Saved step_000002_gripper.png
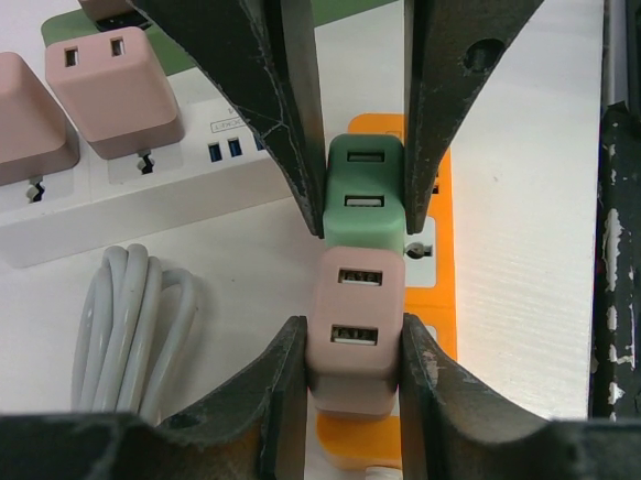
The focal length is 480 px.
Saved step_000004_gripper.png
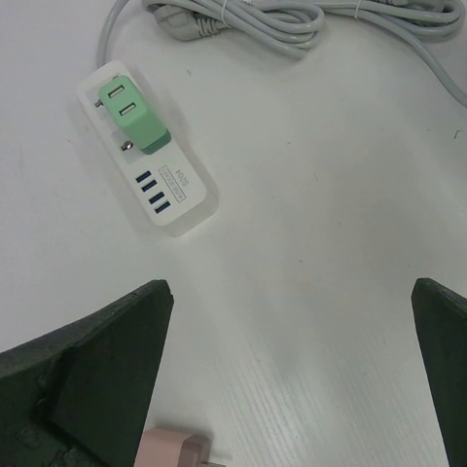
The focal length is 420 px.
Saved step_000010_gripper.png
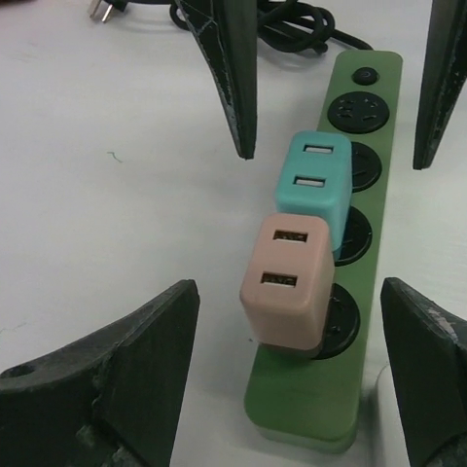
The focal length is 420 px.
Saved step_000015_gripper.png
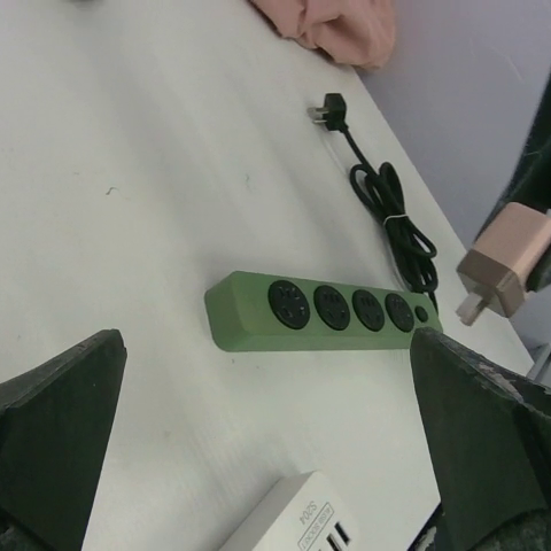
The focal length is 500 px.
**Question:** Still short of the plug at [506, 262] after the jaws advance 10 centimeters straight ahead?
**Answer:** no

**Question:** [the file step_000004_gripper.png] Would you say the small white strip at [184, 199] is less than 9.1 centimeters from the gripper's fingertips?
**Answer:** no

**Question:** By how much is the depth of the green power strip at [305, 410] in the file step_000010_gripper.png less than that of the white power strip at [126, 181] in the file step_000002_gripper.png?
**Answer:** 5.1 centimeters

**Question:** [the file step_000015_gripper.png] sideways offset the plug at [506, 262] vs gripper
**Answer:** right by 11.0 centimeters

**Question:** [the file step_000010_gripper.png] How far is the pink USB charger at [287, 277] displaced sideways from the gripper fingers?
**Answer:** left by 0.1 centimeters

